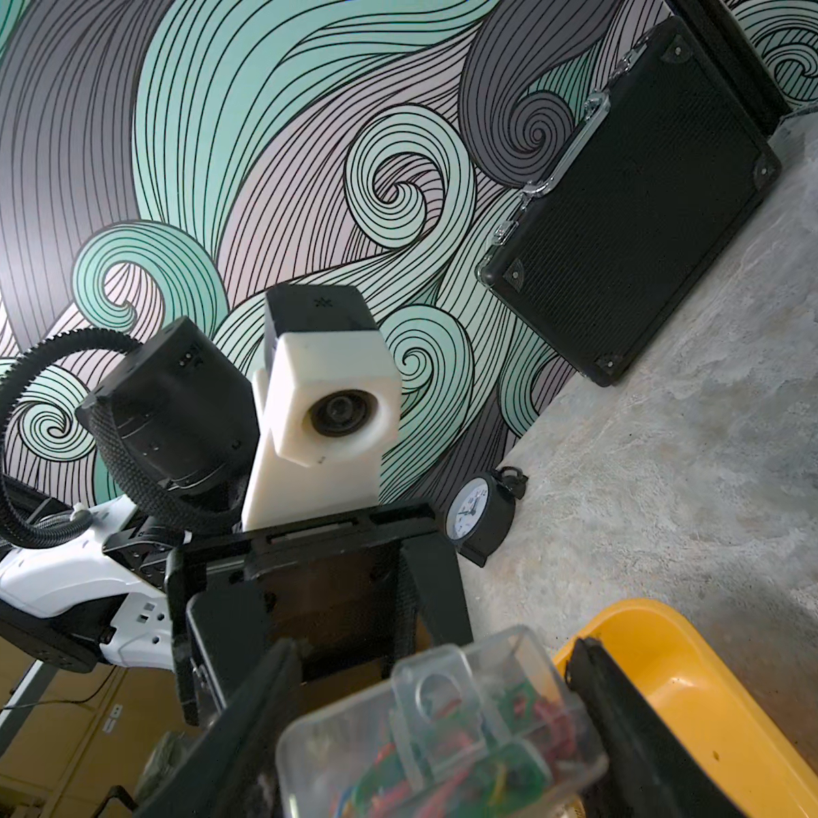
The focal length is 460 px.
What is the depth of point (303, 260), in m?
0.586
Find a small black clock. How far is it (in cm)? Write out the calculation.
Pixel: (481, 512)
Opposite edges: (458, 492), (510, 525)
Span in pixels = sqrt((510 - 458)**2 + (525 - 492)**2) = 62 px
Physical span ~ 8.2 cm
Depth = focal length * physical span / span in pixels = 460 * 8.2 / 62 = 60.8 cm
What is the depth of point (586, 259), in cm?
49.8
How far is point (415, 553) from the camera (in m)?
0.161
